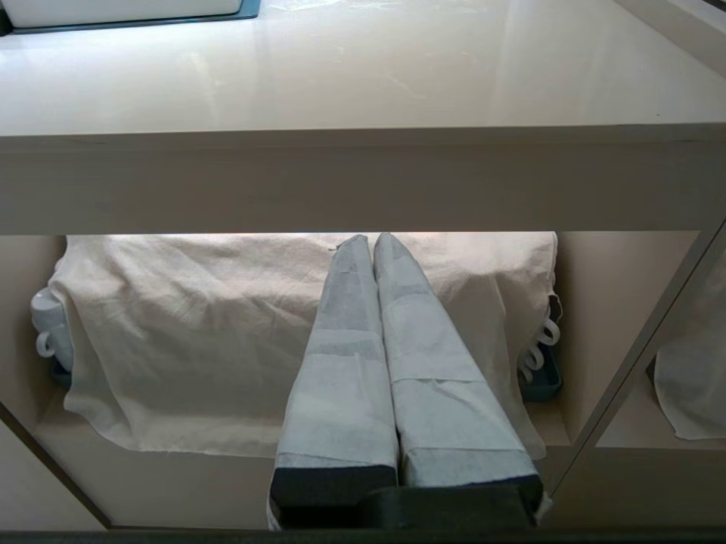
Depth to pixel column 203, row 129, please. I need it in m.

0.371

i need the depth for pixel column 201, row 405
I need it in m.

0.733

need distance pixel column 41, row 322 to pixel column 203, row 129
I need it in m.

0.492

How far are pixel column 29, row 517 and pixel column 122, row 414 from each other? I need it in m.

0.419

